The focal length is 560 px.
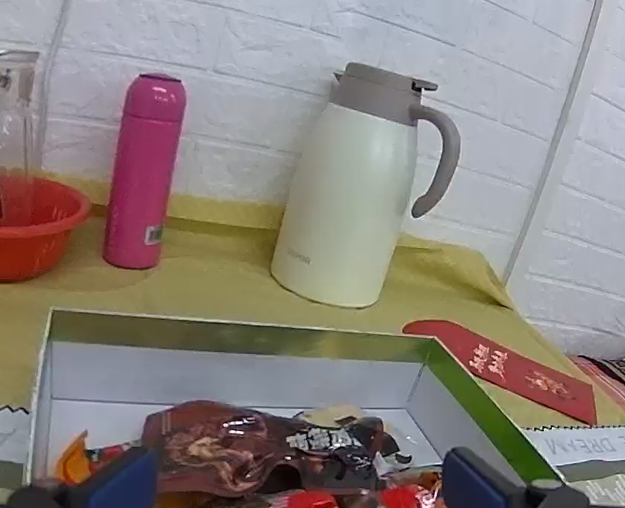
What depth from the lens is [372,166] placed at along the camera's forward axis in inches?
22.60

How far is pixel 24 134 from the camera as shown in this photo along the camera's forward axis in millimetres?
461

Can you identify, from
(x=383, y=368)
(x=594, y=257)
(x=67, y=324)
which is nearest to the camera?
(x=67, y=324)

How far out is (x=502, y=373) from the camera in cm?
55.0

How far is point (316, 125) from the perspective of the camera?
59.8cm

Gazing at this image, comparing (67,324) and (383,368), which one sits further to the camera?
(383,368)

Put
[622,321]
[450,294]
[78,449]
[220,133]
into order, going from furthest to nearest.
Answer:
[622,321] > [450,294] > [220,133] > [78,449]

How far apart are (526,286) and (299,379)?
1.897 feet

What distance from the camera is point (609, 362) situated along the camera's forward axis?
89.7 centimetres

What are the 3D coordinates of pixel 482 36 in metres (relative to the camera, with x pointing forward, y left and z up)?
(0.673, -0.220, 0.291)

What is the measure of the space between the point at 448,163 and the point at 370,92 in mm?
109

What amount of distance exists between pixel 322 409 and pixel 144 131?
0.318m

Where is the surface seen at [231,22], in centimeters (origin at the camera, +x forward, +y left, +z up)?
(59.0, 9.1, 26.4)

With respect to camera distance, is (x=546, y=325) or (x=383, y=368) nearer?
(x=383, y=368)

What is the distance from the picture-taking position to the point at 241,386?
0.375 meters

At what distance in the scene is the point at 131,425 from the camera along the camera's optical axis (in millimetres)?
334

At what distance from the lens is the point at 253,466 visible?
26.7cm

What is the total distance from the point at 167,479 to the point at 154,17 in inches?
19.67

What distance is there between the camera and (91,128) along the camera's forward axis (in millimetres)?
589

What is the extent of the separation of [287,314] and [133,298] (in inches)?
6.18

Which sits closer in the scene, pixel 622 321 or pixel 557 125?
pixel 557 125

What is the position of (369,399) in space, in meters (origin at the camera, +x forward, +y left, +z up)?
(0.416, -0.044, -0.111)

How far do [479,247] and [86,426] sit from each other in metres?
0.628
